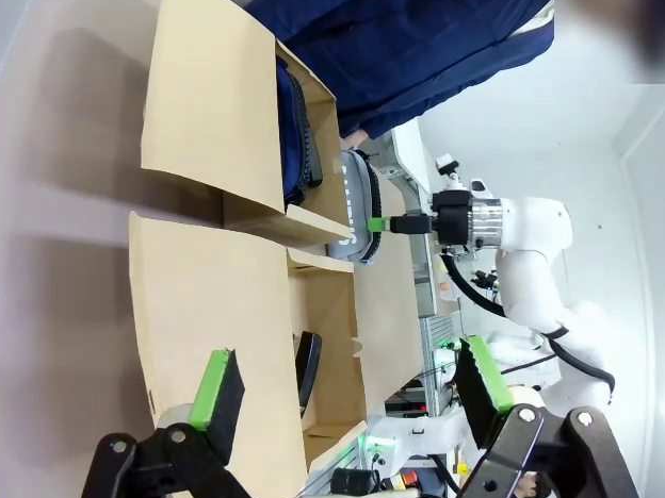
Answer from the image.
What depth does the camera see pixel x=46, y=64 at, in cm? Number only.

23.3

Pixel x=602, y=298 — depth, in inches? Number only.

115.3

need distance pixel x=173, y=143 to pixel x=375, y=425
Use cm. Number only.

99.6

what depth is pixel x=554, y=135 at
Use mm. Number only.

3017

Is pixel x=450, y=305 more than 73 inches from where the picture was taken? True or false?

true

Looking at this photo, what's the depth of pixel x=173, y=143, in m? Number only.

0.261

